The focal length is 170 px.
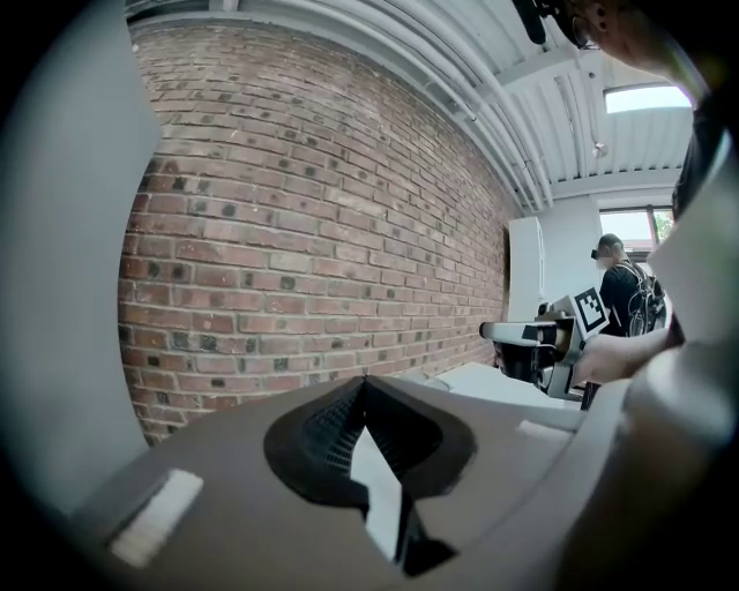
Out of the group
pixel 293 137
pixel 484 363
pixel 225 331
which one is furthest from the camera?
pixel 484 363

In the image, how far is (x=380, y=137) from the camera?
0.599 m

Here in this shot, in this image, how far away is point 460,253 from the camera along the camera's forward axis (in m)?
0.912

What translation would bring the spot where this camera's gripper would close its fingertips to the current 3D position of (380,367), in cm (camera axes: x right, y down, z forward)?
(4.7, 23.9, 53.6)

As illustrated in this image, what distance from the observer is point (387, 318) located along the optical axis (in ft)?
2.128

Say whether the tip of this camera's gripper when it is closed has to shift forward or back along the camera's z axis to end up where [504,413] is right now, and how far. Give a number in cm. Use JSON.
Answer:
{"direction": "back", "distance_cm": 6.3}

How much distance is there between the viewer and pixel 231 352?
385 mm

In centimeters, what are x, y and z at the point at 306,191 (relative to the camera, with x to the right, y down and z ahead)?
(-18.1, -31.0, 46.9)

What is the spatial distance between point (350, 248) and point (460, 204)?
2.676ft

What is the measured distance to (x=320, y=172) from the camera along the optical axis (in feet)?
1.593

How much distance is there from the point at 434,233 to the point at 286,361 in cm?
80.7

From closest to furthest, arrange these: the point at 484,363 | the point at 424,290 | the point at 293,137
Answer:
the point at 293,137 < the point at 424,290 < the point at 484,363

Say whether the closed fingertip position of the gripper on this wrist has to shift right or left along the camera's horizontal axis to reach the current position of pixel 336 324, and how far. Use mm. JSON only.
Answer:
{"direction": "left", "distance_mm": 102}

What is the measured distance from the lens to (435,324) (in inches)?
31.97

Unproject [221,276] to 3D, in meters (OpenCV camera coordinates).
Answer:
(-0.370, -0.042, 0.369)

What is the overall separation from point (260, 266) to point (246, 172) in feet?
0.908

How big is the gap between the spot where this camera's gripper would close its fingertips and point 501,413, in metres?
0.076

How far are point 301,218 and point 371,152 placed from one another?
1.351 ft

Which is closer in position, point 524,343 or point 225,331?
point 524,343

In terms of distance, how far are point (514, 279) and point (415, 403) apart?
5.847 feet

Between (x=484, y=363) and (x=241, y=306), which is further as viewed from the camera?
(x=484, y=363)

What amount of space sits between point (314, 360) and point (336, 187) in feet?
1.844

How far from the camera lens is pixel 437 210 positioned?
0.792m

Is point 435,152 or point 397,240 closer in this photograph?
point 397,240

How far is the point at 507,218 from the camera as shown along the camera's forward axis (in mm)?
1476

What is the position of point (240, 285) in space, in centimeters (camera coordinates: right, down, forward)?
(-32.6, -1.9, 39.6)

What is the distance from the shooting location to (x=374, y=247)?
60.5 centimetres
